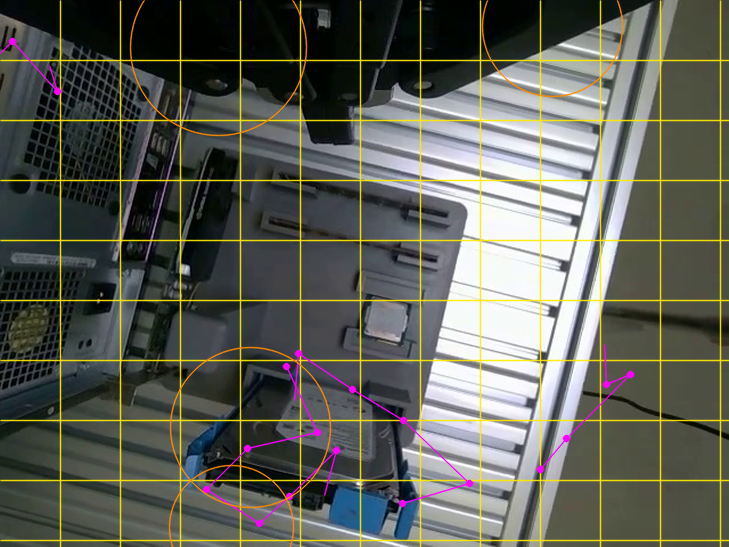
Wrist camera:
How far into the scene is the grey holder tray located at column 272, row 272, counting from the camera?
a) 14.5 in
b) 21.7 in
a)
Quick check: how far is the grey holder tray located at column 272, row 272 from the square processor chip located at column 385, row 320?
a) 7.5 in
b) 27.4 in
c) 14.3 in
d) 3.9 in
d)
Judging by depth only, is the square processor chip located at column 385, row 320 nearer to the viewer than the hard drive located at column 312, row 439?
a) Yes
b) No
b)
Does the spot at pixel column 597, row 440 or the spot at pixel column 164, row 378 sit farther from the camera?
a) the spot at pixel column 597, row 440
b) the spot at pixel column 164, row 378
a)
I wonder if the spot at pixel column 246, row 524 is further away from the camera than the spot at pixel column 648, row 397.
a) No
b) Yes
a)
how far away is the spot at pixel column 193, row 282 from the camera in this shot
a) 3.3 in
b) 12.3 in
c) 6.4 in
b)
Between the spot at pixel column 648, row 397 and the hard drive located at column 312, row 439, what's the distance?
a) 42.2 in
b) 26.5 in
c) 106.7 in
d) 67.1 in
a)
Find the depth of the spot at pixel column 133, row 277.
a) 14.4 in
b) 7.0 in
a)
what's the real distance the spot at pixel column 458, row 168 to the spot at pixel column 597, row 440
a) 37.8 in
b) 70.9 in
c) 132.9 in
a)
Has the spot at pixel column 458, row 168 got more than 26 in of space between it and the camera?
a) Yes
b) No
b)
